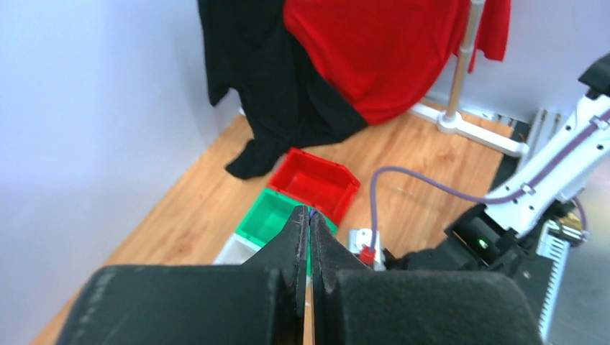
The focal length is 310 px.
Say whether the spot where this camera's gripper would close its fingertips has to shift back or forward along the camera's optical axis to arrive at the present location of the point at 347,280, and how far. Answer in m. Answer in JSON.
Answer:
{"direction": "back", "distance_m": 0.114}

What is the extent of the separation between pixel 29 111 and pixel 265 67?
0.43 m

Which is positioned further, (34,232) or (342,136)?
(342,136)

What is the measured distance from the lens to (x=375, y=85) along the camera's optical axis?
0.83 m

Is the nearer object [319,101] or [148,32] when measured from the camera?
[148,32]

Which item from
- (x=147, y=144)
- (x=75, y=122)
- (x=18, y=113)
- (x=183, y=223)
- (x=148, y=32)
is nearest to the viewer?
(x=18, y=113)

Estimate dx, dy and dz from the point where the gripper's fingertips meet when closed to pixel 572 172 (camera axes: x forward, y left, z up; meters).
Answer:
(0.190, -0.291, 0.022)

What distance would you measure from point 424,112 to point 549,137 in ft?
0.97

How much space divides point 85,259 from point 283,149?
525mm

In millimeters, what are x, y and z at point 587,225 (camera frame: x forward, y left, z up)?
(625, -564, -101)

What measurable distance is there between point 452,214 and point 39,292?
0.90 m

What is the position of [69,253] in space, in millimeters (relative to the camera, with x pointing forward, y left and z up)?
(667, 524, -169)

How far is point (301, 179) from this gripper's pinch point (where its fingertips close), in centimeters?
63.7

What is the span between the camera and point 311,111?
2.734 ft

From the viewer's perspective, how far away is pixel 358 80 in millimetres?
805

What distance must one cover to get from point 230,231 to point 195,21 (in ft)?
1.61

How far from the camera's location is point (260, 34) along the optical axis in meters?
0.64

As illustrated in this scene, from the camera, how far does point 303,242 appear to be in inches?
3.89

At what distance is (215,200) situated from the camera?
0.79 m

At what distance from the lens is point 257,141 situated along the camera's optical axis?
0.77 metres

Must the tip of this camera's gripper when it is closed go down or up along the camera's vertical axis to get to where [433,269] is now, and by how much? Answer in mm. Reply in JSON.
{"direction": "down", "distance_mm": 97}

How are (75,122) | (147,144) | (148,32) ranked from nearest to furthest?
(75,122)
(148,32)
(147,144)

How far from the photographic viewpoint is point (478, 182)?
0.71 m

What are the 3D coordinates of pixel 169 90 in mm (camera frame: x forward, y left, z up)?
(717, 328, 197)

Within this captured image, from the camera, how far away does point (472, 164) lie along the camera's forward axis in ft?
2.42

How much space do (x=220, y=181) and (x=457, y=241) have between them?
597mm
